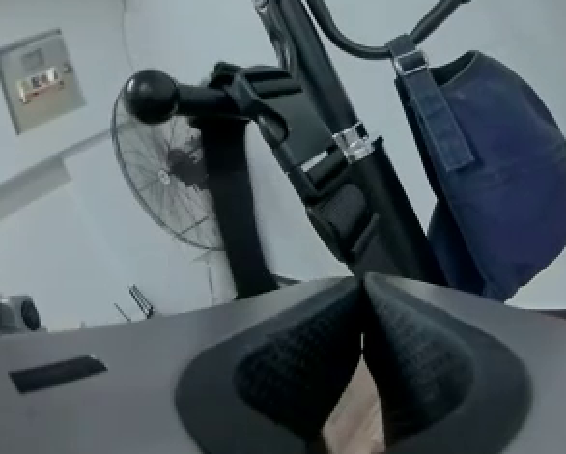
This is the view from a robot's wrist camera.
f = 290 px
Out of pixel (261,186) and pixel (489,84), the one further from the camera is pixel (261,186).
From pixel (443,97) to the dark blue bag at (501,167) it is 0.061 metres.
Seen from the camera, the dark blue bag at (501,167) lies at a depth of 0.151 metres.
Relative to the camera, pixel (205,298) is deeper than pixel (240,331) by 2.230 metres.
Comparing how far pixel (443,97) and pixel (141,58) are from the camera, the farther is pixel (141,58).
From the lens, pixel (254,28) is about 0.955 metres away.
